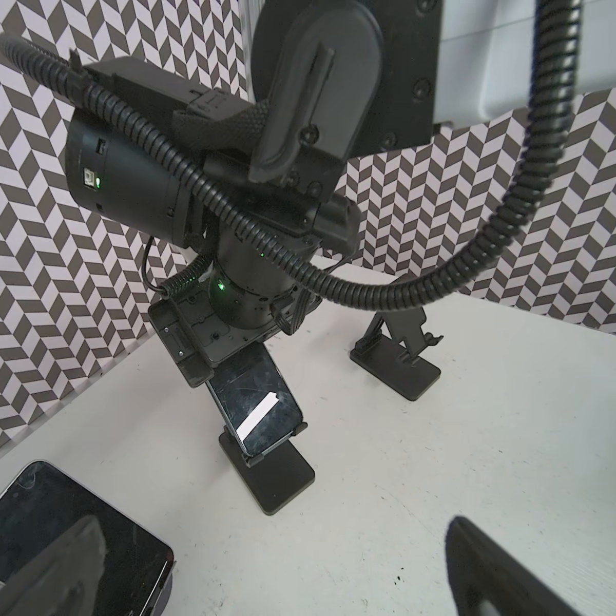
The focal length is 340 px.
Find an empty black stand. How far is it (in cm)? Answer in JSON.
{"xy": [396, 351], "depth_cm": 51.4}
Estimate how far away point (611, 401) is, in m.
0.428
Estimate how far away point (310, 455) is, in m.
0.411
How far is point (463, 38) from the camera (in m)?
0.113
